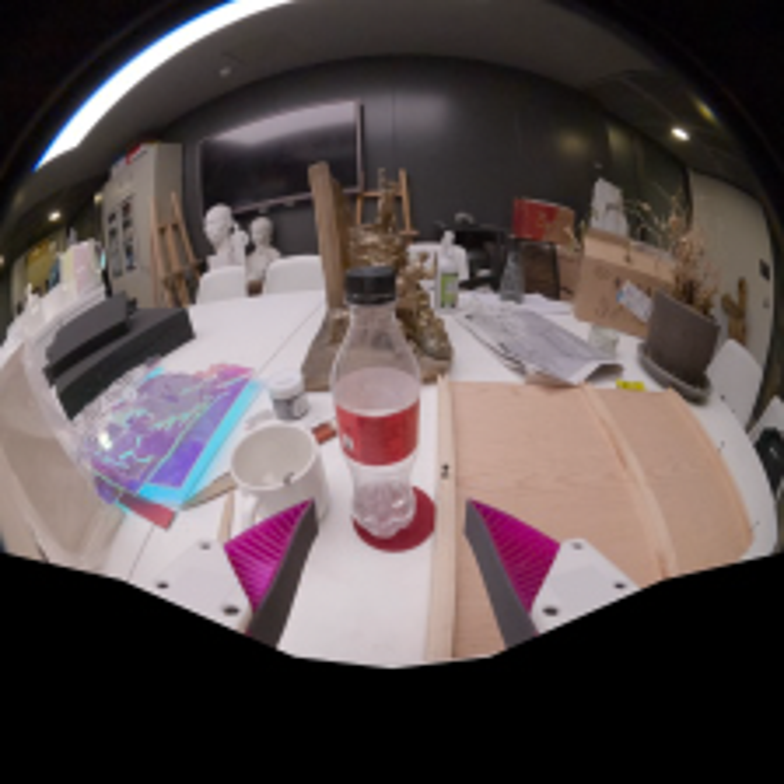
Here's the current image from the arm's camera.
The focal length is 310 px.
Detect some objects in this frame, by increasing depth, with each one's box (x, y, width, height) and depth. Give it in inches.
1. clear plastic bottle: [332, 266, 88, 273]; 7.0 in
2. red round coaster: [354, 486, 80, 67]; 11.3 in
3. white mug: [231, 420, 98, 108]; 12.4 in
4. iridescent plastic sheet: [77, 364, 182, 144]; 13.6 in
5. small paint jar: [266, 371, 42, 49]; 16.3 in
6. wooden board: [308, 164, 42, 148]; 18.6 in
7. bronze statue: [350, 168, 102, 214]; 22.8 in
8. newspaper: [458, 304, 162, 81]; 25.4 in
9. cardboard box: [574, 228, 102, 108]; 26.8 in
10. clear plastic bottle: [500, 238, 25, 66]; 34.5 in
11. cardboard box: [511, 200, 63, 45]; 66.0 in
12. white plaster bust: [203, 203, 45, 67]; 71.7 in
13. white plaster bust: [248, 217, 32, 63]; 78.2 in

